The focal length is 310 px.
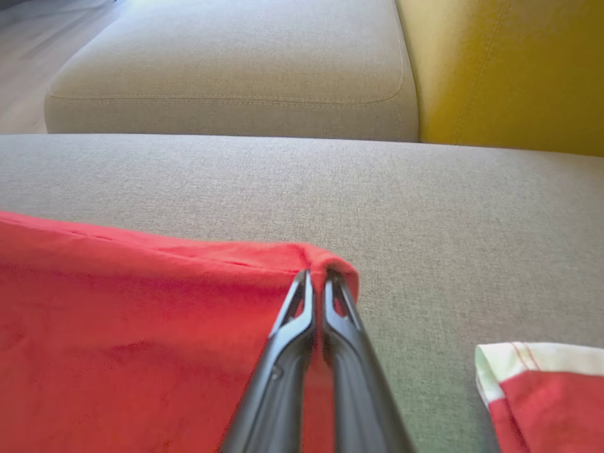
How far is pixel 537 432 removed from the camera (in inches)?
4.19

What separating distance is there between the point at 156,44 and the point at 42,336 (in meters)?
0.474

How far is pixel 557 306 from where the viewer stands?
17.2 centimetres

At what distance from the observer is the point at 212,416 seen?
0.132 m

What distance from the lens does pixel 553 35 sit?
28.7 cm

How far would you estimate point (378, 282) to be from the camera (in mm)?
182

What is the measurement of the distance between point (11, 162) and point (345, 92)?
0.375 m

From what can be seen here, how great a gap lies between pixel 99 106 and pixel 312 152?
362 mm

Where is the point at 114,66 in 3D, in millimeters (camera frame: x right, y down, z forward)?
(-275, -235, 460)

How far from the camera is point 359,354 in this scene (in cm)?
6.9

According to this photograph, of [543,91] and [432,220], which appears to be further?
[543,91]

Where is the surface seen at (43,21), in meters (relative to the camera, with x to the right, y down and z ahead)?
(-1.472, -1.169, 1.749)

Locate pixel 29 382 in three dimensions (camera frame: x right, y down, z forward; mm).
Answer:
(-127, 73, 145)

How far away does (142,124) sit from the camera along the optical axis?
453 millimetres

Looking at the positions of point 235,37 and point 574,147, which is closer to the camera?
point 574,147

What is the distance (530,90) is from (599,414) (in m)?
0.339

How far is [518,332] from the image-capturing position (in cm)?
16.2

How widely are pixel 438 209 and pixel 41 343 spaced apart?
249 millimetres

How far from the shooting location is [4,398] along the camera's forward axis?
0.140 metres

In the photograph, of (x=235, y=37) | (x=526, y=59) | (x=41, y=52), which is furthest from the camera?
(x=41, y=52)

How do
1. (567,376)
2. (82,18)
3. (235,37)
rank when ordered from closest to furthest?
(567,376) < (235,37) < (82,18)

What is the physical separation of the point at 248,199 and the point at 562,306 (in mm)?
209

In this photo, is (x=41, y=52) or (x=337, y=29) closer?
(x=337, y=29)
